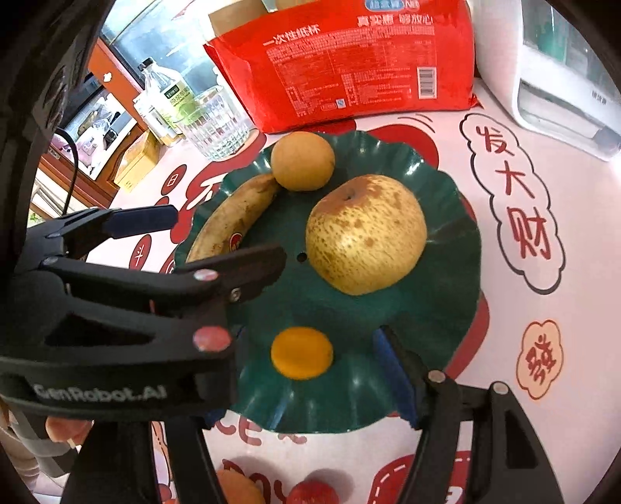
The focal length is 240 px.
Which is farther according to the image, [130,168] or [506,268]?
[130,168]

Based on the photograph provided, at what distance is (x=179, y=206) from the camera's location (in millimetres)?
268

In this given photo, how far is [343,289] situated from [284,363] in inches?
2.08

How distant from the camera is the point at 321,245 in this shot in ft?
0.380

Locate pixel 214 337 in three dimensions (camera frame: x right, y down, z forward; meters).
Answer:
(-0.022, 0.016, 0.049)

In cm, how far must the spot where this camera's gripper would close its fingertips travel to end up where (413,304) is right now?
6.0

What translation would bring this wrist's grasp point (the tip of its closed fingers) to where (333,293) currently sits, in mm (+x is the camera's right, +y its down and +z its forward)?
(13, -19, 24)

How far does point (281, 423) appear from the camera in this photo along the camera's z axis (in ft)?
0.372

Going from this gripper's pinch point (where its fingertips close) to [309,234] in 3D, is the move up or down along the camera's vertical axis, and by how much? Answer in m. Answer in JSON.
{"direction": "up", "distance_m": 0.053}

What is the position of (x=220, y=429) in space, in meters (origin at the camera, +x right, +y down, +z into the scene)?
(-0.071, 0.127, 0.142)

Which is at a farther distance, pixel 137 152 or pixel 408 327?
pixel 137 152

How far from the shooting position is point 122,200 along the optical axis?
37.8cm

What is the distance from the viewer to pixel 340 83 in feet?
0.605

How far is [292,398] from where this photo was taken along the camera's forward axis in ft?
0.414

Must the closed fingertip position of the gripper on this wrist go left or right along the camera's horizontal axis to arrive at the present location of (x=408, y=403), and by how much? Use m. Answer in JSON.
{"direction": "right", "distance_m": 0.032}

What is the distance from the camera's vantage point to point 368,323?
0.139 metres

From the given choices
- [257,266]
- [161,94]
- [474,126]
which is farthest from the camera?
[161,94]

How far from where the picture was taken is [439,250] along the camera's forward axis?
0.427ft

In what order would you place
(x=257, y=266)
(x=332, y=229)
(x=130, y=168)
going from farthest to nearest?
(x=130, y=168), (x=332, y=229), (x=257, y=266)

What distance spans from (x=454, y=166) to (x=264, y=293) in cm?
19.5

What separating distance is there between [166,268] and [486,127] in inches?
15.44

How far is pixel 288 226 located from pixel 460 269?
0.129 metres

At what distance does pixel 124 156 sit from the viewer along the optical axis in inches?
15.48

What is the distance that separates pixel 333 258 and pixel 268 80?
0.664 feet

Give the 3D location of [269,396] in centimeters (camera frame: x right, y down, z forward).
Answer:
(-2.6, 8.0, 12.9)

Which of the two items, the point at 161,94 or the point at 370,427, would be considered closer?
the point at 370,427

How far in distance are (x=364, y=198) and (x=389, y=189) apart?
0.014m
